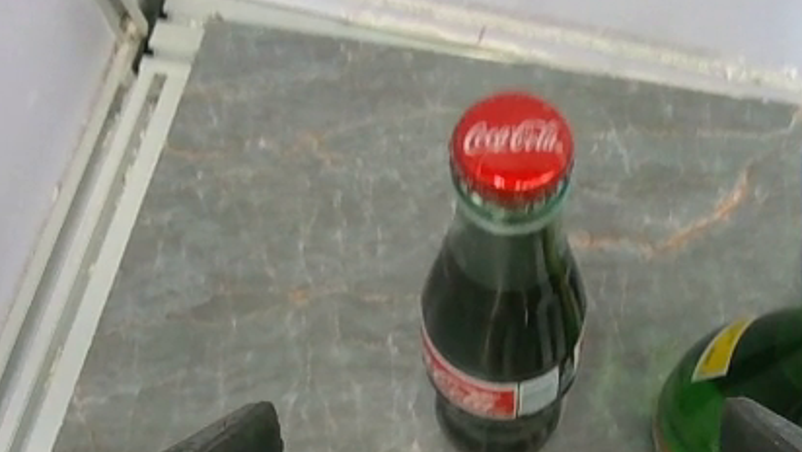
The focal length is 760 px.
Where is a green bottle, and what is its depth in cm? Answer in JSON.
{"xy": [797, 359], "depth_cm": 25.2}
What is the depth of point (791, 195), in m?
0.445
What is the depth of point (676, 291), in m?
0.420
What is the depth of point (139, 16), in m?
0.493
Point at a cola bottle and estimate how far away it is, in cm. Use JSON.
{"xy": [503, 293], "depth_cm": 20.7}
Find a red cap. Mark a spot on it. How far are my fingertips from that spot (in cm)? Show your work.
Where the fingertips would meet: at (496, 418), depth ≈ 14.9 cm
Red cap: at (510, 147), depth ≈ 16.4 cm
Forward = object depth - fingertip depth = 16.4 - 14.9 = 1.5 cm
Right of the fingertips ≈ 0.3 cm
Down from the fingertips ≈ -5.6 cm
Straight-line distance = √(forward² + right² + down²) = √(1.5² + 0.3² + (-5.6)²) = 5.8 cm
